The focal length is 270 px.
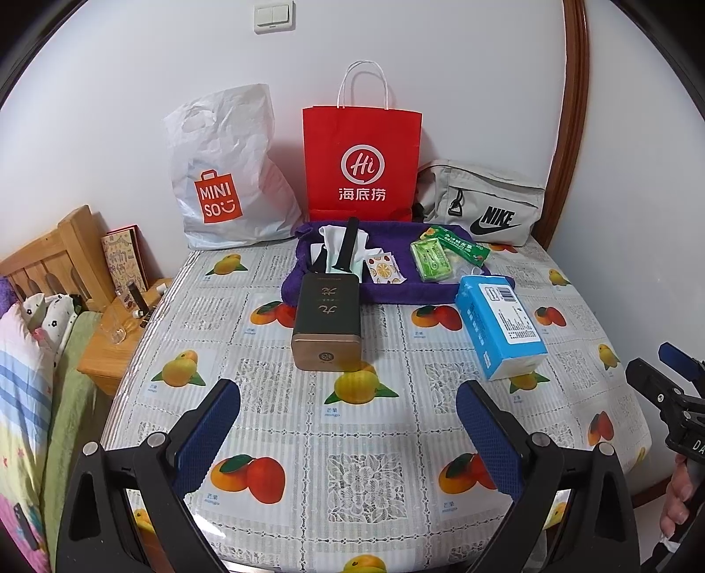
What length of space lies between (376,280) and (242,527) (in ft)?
1.306

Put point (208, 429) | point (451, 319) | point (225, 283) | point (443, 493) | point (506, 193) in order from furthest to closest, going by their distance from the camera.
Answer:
point (506, 193) > point (225, 283) > point (451, 319) > point (443, 493) > point (208, 429)

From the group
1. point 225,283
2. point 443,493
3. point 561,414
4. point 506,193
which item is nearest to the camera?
point 443,493

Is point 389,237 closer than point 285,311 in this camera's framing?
No

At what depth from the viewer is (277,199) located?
482mm

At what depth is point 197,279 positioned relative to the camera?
0.458 metres

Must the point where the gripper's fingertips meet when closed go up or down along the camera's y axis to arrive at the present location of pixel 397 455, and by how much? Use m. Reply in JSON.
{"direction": "down", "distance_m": 0.127}

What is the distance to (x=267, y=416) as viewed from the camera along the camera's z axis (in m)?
0.285

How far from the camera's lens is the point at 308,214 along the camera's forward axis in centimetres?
58.9

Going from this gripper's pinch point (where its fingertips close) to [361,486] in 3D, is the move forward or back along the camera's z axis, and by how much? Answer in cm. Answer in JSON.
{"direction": "forward", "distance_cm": 10.3}

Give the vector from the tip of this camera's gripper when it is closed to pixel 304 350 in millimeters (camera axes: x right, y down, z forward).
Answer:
(-50, 16, 174)

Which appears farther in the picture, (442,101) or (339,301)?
(442,101)

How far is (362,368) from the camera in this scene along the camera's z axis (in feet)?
1.122

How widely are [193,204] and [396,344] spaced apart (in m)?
0.456

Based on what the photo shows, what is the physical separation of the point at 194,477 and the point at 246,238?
1.644ft

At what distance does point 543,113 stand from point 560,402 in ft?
2.433

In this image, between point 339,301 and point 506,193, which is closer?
point 339,301

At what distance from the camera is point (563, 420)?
0.264m

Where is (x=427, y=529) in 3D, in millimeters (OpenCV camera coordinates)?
(80, 224, 194)

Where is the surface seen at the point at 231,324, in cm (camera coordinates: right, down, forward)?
(-17.7, 2.8, 38.3)

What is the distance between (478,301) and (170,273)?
0.867 m

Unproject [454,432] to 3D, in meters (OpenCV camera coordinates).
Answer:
(0.124, 0.148, 0.275)

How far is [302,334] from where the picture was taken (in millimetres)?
300

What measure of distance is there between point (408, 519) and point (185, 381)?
31.8cm

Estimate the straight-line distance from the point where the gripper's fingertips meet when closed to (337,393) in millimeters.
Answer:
197

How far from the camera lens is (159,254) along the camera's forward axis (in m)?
0.693

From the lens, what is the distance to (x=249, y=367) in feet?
1.092
